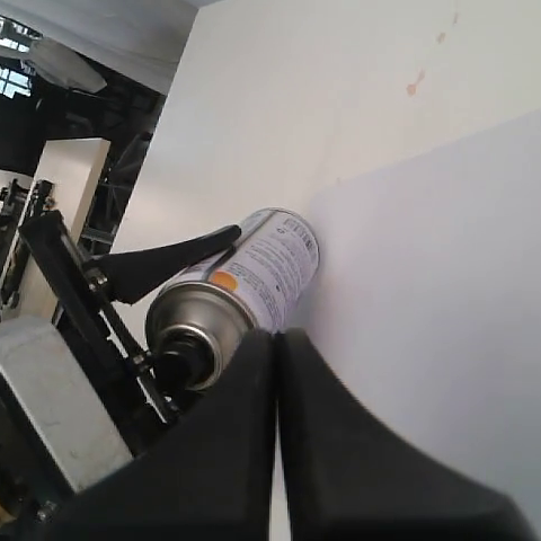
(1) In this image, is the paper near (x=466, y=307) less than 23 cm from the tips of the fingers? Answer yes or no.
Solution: Yes
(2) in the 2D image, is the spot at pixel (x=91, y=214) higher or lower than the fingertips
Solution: Higher
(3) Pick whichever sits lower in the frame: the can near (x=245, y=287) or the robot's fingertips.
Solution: The robot's fingertips
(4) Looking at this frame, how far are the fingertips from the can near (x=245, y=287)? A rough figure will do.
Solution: 11 cm
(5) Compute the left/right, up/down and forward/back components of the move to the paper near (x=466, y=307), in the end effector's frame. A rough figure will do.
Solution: Right by 9 cm, down by 4 cm, forward by 12 cm
